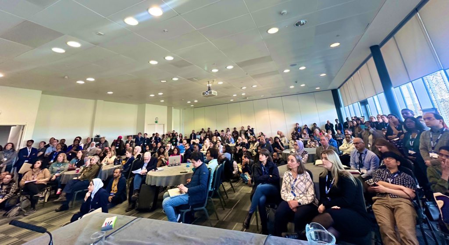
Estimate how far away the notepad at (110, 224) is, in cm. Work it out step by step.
Edges: (101, 230), (116, 216)
True size ≈ 17.0 cm
Size in pixels = √((116 - 101)² + (230 - 216)²) = 21 px
Focal length ≈ 160 px
Depth = focal length × true size / size in pixels = 160 × 17.0 / 21 = 129.5 cm
